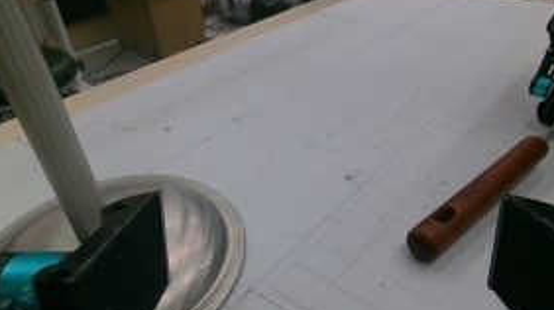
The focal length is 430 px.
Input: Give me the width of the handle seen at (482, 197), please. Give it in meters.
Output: 0.017 meters
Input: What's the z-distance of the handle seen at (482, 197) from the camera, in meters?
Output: 0.232 meters
